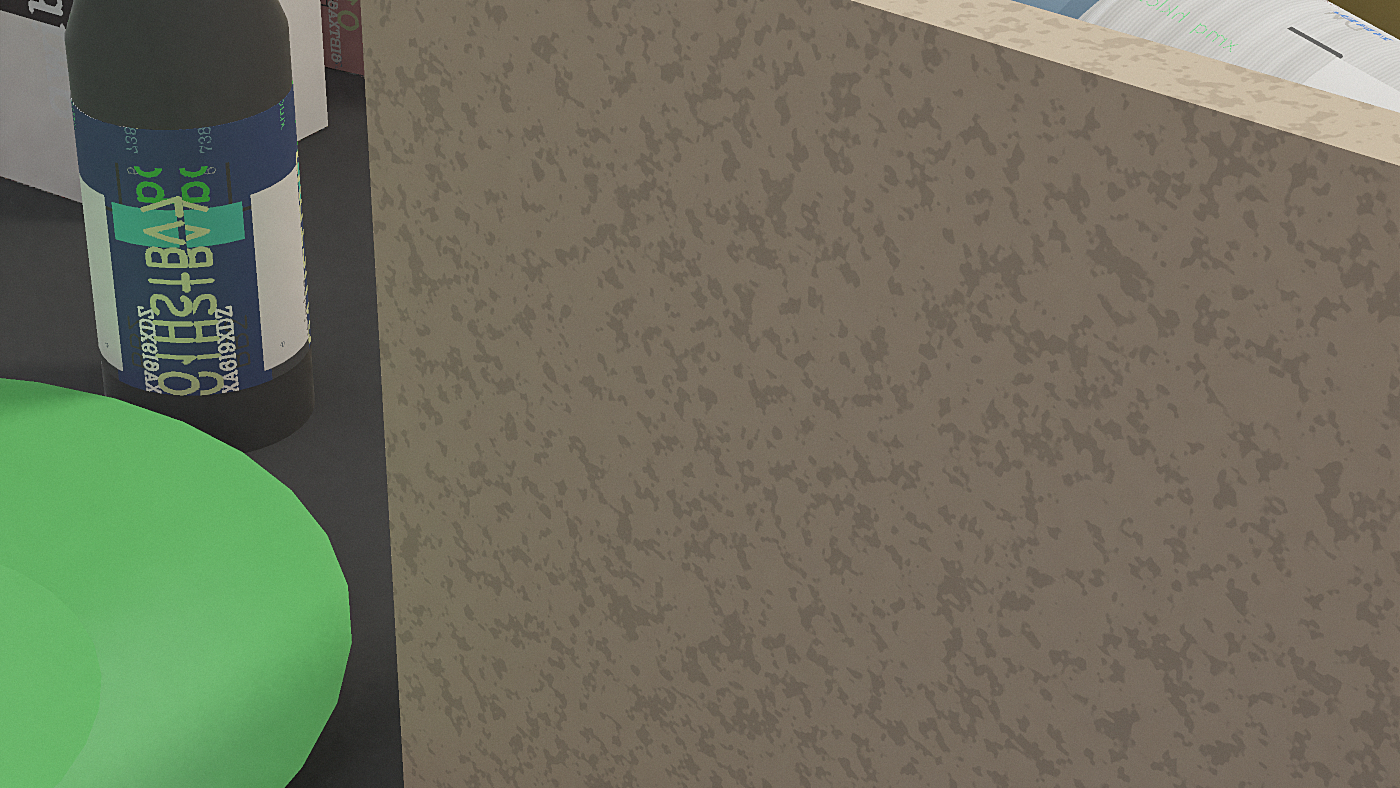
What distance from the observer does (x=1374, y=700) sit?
296mm

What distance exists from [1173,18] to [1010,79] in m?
0.085

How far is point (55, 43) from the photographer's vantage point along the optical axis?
0.641 m

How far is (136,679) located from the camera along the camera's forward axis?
0.471 m

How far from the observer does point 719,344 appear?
1.132 feet

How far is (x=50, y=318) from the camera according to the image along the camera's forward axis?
606 mm

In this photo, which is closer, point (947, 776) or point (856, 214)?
point (856, 214)

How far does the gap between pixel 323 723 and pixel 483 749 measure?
0.136 feet

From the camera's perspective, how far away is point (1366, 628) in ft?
0.961

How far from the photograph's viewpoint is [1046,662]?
1.073ft

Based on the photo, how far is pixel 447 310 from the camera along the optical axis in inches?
14.95

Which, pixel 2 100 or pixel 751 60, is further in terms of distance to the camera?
pixel 2 100

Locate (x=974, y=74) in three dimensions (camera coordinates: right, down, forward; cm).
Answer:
(3.1, -3.6, 30.1)

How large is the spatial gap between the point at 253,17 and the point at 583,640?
18.4cm

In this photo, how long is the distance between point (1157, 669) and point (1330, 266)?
0.060 meters

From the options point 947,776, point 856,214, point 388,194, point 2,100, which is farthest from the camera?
point 2,100

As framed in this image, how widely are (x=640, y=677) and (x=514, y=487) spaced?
33 millimetres

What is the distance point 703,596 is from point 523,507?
0.113ft

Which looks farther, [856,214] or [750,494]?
[750,494]

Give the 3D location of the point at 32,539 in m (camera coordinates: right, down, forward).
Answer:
(-0.128, 0.028, 0.511)

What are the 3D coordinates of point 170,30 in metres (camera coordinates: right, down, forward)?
(-0.101, -0.069, 0.509)

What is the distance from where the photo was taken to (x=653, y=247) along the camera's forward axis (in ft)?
1.137

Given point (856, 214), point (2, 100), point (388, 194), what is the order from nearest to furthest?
point (856, 214) → point (388, 194) → point (2, 100)
